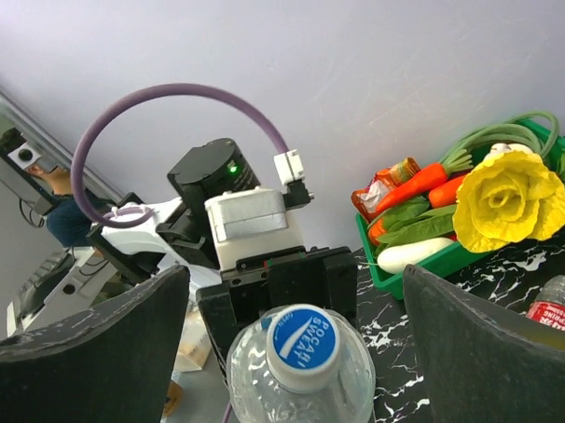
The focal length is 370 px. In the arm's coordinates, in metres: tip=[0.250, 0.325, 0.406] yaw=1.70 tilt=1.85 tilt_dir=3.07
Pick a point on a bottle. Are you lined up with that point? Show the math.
Bottle: pixel (301, 370)
Spot straight below the gripper: (349, 333)
Offset right in the picture ≈ -0.012 m
Offset up in the picture ≈ -0.029 m
Picture right, in the arm's axes = (cos(yaw), sin(yaw)) = (cos(1.70), sin(1.70)) = (-0.129, 0.992)
Picture up, in the arm's axes = (-sin(yaw), cos(yaw)) = (-0.992, -0.129)
Move = offset right × picture right + offset up × picture up = -0.012 × (-0.129, 0.992) + (-0.029) × (-0.992, -0.129) = (0.030, -0.008) m
New position = tip + move = (0.250, 0.325) + (0.030, -0.008) = (0.280, 0.317) m
Distance to move = √(0.030² + (-0.008)²) = 0.031 m
Lined up (within 0.02 m)? 0.031 ≥ 0.02, so no
